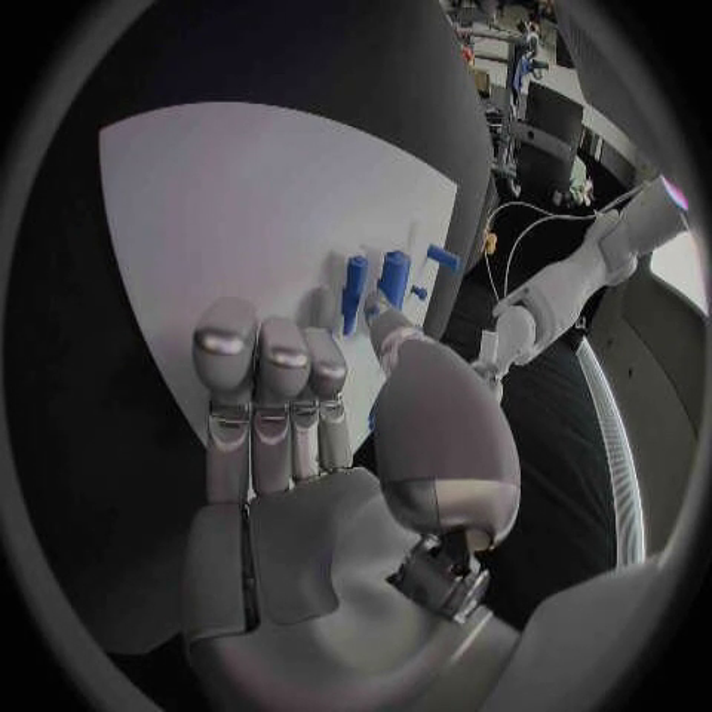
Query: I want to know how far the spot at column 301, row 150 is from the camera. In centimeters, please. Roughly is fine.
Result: 8 cm
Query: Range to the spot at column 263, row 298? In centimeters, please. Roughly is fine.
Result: 10 cm
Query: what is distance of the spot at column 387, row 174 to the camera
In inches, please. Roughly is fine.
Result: 5 in
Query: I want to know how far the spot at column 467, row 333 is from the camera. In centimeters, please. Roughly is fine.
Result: 165 cm
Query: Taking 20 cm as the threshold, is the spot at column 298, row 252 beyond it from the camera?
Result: No
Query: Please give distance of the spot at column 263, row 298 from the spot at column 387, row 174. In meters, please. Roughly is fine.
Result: 0.12 m
